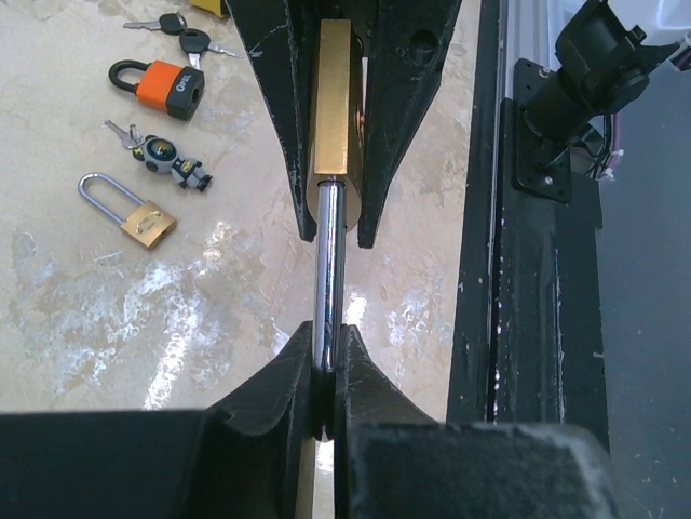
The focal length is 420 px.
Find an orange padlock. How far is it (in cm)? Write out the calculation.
Position in the image: (171, 89)
Opposite edges: (110, 68), (200, 98)
Size in pixels = √((200 − 110)² + (98 − 68)²) = 95 px
True size ≈ 7.5 cm
Distance = focal length × true size / size in pixels = 420 × 7.5 / 95 = 33.2 cm
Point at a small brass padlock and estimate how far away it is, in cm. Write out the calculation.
Position in the image: (149, 224)
Opposite edges: (84, 176), (164, 236)
Size in pixels = √((164 − 84)² + (236 − 176)²) = 100 px
True size ≈ 7.7 cm
Distance = focal length × true size / size in pixels = 420 × 7.7 / 100 = 32.3 cm
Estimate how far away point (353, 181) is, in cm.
11.8
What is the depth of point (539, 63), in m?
0.541
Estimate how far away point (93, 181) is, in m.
0.316
